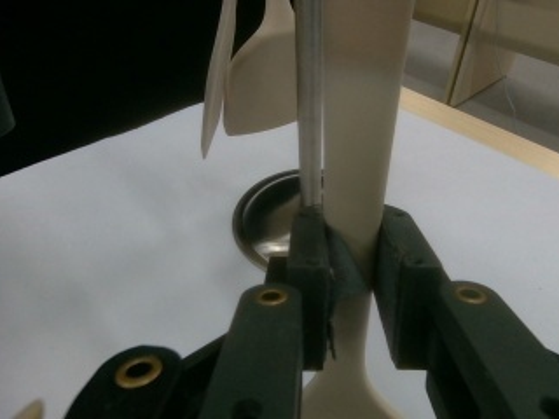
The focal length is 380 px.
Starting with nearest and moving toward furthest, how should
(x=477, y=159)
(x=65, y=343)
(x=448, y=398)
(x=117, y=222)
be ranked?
(x=448, y=398)
(x=65, y=343)
(x=117, y=222)
(x=477, y=159)

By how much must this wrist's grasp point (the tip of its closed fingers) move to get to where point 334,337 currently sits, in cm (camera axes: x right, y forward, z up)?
(-0.6, -2.3, -2.4)

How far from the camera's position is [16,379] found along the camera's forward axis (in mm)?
266

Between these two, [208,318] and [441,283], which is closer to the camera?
[441,283]

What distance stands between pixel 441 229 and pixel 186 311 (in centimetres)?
23.3

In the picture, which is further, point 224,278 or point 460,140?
point 460,140

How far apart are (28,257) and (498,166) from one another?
0.470m

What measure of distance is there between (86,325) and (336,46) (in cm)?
29.3

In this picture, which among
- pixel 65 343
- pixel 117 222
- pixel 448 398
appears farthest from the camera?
pixel 117 222

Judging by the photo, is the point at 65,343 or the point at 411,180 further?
the point at 411,180

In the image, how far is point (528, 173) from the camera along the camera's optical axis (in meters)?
0.395

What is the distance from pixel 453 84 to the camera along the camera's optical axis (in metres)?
1.655

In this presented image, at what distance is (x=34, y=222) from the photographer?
369 mm

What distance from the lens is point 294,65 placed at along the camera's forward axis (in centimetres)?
28.6

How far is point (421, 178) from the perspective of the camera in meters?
0.396

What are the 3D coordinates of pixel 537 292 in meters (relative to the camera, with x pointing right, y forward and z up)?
(0.209, 0.290, -0.068)

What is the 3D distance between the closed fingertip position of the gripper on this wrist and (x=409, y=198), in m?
0.287

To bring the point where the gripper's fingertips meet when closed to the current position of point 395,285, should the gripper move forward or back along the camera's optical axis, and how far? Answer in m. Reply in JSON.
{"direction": "back", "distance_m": 0.039}

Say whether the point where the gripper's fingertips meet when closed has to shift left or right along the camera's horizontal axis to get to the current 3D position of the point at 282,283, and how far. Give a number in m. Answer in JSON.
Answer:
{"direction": "left", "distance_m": 0.018}

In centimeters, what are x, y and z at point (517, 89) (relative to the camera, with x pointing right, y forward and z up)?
(121.9, 183.3, 61.3)

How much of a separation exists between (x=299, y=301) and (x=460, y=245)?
0.307 m

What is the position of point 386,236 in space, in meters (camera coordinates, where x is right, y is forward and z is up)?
(0.023, 0.080, -0.006)

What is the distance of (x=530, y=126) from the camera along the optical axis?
1.591 meters

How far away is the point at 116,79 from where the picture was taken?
0.718 meters

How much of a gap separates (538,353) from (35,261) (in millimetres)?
374

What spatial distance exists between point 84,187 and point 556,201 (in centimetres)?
47.9

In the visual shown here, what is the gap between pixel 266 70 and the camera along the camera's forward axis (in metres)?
0.285
